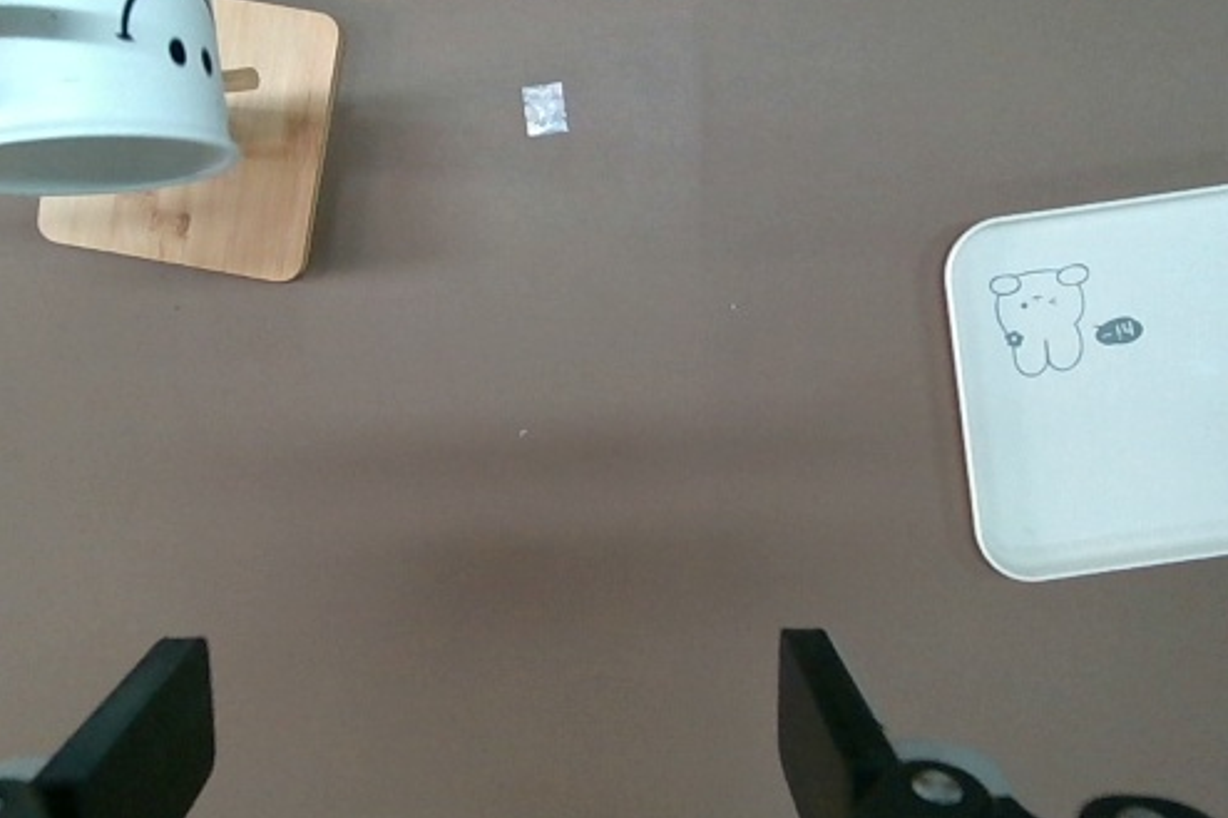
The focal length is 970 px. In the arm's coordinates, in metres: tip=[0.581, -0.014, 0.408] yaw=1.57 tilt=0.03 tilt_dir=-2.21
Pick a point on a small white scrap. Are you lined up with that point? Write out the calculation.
Small white scrap: pixel (545, 108)
Spot straight below the gripper: (564, 348)
Offset right in the image ≈ -0.009 m
Offset up in the image ≈ 0.143 m
Image right, in the arm's axes = (cos(yaw), sin(yaw)) = (cos(1.57), sin(1.57)) = (0.001, 1.000)
Image up, in the arm's axes = (-sin(yaw), cos(yaw)) = (-1.000, 0.001)
Move = offset right × image right + offset up × image up = -0.009 × (0.001, 1.000) + 0.143 × (-1.000, 0.001) = (-0.143, -0.009) m
Target = tip + move = (0.581, -0.014) + (-0.143, -0.009) = (0.438, -0.023) m
Distance to move = √((-0.143)² + (-0.009)²) = 0.143 m
Lined up (within 0.02 m)? 0.143 ≥ 0.02, so no
